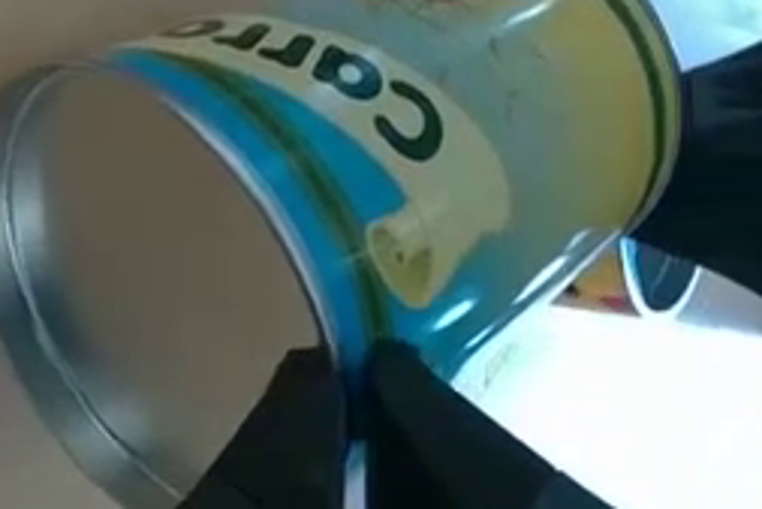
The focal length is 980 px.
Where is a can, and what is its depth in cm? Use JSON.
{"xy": [341, 167], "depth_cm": 10.8}
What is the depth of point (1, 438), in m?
0.15
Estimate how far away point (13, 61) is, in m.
0.14
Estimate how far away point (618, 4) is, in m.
0.15
